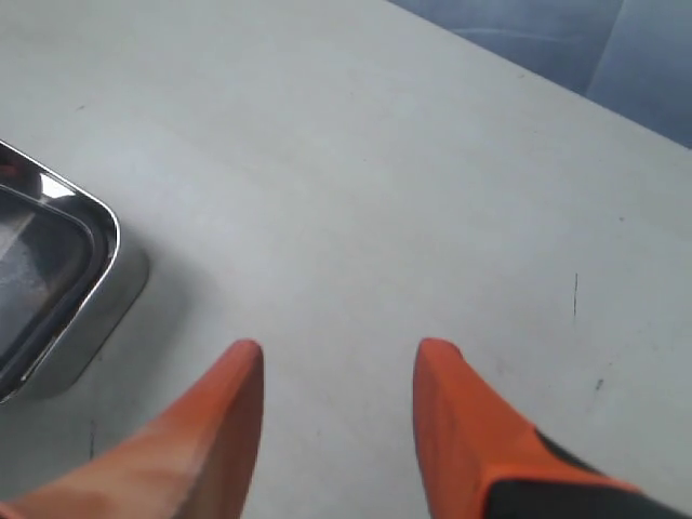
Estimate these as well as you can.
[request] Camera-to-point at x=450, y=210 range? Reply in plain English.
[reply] It's 40.2 cm away.
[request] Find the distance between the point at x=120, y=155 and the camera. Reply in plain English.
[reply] 46.8 cm from the camera.
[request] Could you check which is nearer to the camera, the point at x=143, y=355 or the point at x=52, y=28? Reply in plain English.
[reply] That's the point at x=143, y=355.
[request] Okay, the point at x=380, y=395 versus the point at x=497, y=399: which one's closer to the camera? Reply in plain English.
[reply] The point at x=497, y=399.
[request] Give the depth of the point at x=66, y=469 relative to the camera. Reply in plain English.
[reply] 36.0 cm.
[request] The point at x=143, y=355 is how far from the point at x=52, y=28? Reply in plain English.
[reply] Straight line: 36.4 cm.
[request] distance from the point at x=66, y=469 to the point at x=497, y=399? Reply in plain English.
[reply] Just about 36.5 cm.
